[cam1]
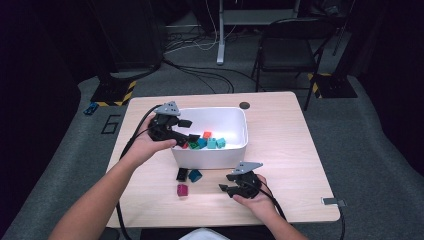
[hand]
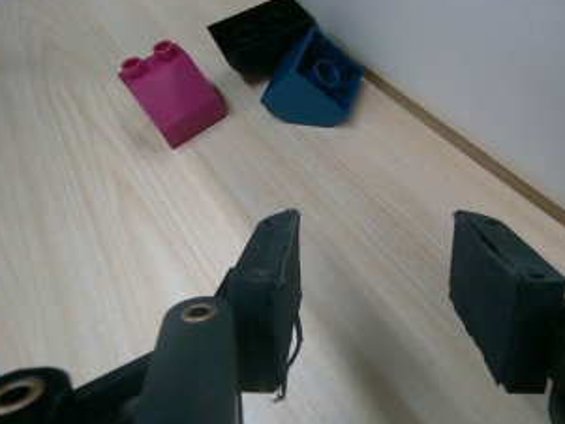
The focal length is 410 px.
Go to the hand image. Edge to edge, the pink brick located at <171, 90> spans 3.2 centimeters.
